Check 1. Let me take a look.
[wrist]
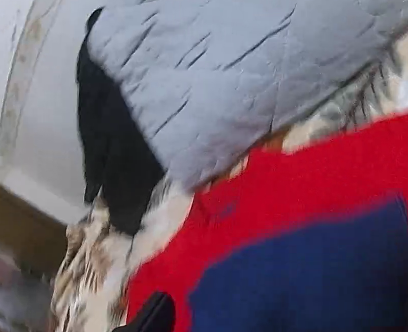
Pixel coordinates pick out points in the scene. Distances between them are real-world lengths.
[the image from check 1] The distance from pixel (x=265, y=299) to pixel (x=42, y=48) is 99.2 cm.
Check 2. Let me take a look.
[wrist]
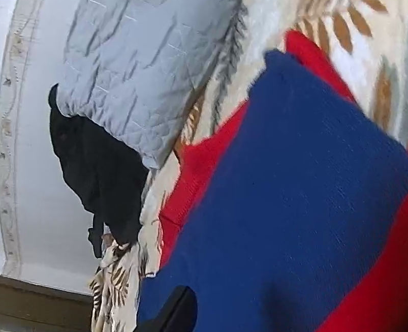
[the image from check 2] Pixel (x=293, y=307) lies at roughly 13.5 cm from the camera.
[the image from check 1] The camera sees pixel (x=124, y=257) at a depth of 58.7 cm.
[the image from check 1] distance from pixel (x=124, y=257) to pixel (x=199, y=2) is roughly 46.8 cm
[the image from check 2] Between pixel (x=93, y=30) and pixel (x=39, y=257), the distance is 125.5 cm.
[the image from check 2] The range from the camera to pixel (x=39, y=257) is 138.1 cm.
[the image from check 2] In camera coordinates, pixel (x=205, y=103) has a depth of 46.2 cm.
